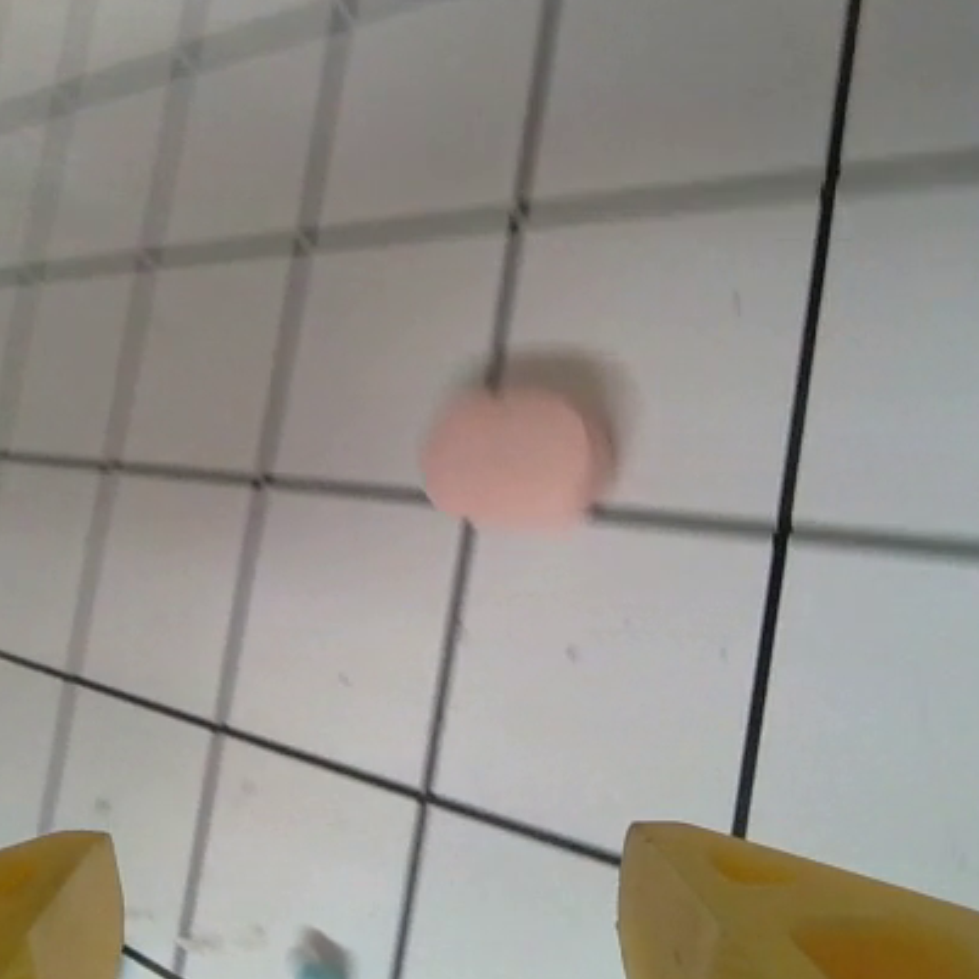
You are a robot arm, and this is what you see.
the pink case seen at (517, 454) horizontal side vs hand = Right.
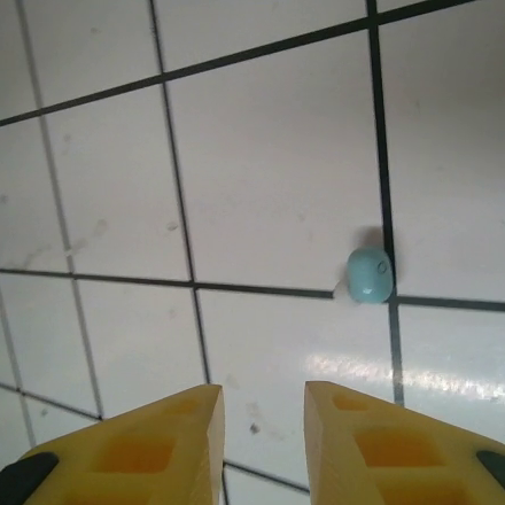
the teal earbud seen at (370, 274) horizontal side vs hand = Right.
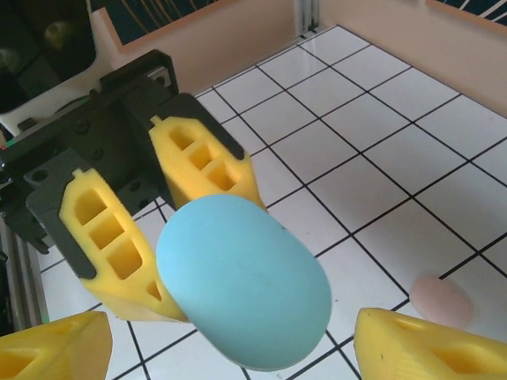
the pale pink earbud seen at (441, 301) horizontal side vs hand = Right.
